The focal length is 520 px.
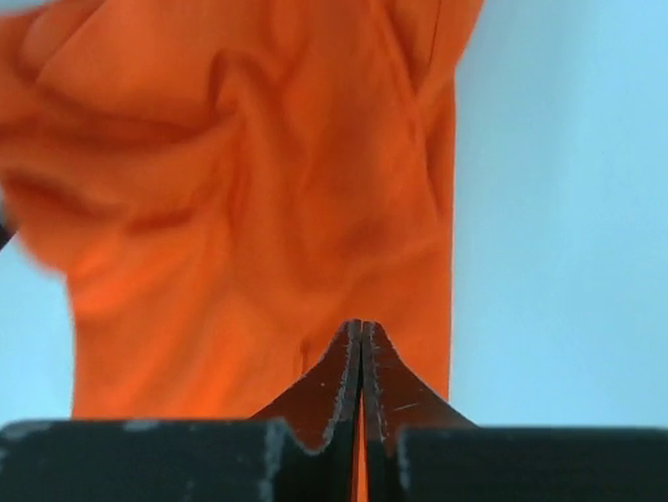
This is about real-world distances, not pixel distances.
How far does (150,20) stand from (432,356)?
178mm

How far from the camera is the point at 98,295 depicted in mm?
255

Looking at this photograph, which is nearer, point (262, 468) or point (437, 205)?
point (262, 468)

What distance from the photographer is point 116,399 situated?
26.4 cm

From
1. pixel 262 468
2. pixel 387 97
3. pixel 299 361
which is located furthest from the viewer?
pixel 299 361

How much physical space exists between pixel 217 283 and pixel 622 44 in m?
0.197

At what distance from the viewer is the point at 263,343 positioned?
24.3 centimetres

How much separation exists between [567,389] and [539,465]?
229mm

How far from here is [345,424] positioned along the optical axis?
77 millimetres

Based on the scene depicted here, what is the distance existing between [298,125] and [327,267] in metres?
0.060

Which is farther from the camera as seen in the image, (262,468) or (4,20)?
(4,20)

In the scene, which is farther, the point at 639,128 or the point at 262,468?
the point at 639,128

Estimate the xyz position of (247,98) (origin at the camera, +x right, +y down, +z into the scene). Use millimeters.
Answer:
(-35, -60, 212)

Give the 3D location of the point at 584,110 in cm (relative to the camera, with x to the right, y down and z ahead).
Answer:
(10.2, -5.7, 21.0)

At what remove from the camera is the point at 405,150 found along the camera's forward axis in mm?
213

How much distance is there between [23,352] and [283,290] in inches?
6.03

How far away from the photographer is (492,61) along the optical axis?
21.2 cm

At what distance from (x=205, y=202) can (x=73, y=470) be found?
7.85 inches

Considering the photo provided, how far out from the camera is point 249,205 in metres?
0.226

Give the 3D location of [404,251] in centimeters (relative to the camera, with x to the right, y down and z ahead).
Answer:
(2.9, 0.0, 22.2)

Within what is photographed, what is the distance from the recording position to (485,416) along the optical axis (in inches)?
9.67

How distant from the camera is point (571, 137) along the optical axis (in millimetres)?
212

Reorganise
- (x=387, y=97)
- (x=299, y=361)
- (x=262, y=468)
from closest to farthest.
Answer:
(x=262, y=468) → (x=387, y=97) → (x=299, y=361)
